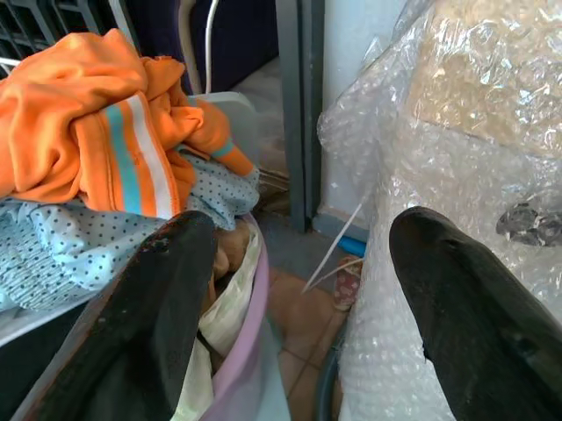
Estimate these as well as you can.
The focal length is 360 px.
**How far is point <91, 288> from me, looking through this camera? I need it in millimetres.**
210 mm.

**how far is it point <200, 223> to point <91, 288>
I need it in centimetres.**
15.2 cm.

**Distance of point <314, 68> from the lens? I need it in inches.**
31.1 in.

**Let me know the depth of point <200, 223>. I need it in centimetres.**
9.7 cm.

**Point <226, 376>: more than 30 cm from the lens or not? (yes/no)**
No.

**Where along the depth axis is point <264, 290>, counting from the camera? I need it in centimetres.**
30.0 cm.

